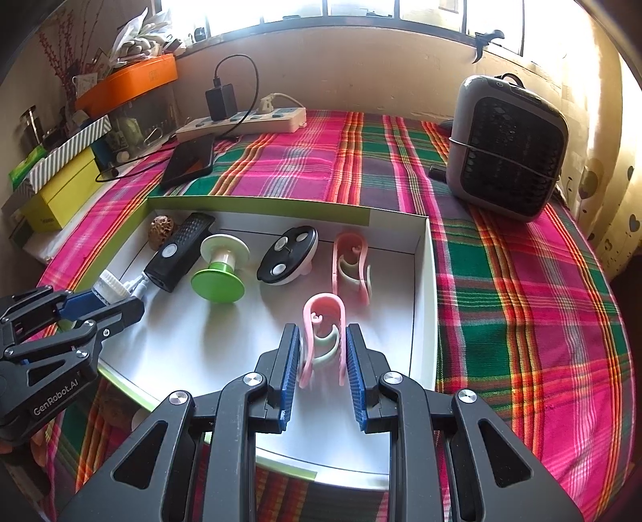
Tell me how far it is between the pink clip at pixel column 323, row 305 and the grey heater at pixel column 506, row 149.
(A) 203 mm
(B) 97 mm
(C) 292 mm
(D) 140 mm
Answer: A
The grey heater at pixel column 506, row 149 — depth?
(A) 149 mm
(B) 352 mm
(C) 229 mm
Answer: A
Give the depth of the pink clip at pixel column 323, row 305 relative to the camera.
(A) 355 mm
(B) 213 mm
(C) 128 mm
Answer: C
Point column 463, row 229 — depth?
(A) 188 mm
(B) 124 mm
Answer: A
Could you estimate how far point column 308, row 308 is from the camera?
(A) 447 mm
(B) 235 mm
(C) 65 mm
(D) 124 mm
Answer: D
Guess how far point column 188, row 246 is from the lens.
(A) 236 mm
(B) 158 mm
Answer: B
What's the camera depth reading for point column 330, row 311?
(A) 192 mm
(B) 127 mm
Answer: B
